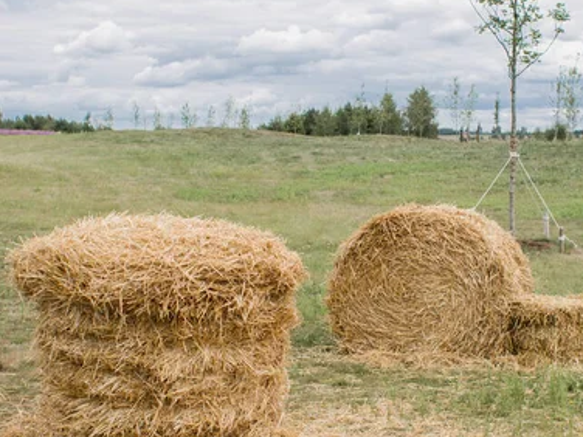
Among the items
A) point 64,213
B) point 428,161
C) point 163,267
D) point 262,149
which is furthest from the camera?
point 262,149

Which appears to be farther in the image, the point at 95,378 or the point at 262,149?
the point at 262,149

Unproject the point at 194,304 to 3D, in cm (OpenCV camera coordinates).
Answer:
(-63, 56, 644)

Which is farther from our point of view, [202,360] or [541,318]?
[541,318]

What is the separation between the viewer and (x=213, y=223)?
735 cm

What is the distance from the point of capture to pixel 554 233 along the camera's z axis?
20.7 m

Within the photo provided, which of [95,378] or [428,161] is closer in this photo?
[95,378]

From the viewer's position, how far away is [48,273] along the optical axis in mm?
6619

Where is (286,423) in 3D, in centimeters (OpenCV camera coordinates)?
(-4, 155, 740)

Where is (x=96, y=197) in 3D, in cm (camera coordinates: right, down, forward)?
(-560, -60, 2850)

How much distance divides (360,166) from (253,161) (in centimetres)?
499

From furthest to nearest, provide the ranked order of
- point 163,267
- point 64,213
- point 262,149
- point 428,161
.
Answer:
point 262,149 → point 428,161 → point 64,213 → point 163,267

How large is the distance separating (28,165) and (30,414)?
29.9 metres

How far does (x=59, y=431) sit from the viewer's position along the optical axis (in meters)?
6.76

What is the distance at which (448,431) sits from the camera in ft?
23.5

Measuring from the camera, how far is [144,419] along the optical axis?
6548mm

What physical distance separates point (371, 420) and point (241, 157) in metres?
32.3

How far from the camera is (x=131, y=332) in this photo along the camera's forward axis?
21.4ft

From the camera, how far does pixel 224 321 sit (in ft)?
21.6

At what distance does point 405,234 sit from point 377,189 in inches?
737

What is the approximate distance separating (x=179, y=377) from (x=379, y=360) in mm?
3969

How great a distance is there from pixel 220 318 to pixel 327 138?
141 feet

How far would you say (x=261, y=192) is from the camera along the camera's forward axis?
2922cm
